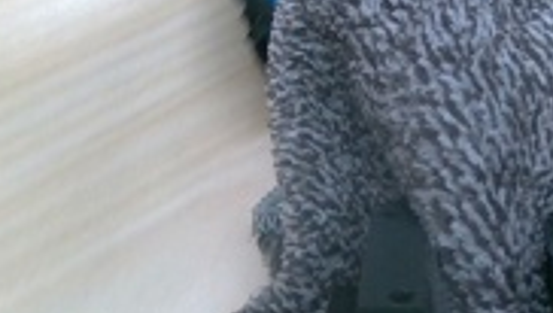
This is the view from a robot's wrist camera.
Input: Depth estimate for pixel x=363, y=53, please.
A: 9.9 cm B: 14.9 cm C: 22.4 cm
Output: A
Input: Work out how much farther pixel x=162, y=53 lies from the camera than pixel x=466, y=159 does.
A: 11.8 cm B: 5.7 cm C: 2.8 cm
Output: A
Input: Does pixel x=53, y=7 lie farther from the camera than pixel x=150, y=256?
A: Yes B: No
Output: A
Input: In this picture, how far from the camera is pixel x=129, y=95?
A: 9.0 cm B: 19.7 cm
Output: B
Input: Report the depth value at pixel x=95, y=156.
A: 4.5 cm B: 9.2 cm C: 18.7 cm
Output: C
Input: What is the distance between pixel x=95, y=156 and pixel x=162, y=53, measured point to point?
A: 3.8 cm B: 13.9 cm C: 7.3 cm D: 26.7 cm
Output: A
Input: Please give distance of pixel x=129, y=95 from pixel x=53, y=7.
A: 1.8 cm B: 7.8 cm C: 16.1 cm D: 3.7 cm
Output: D
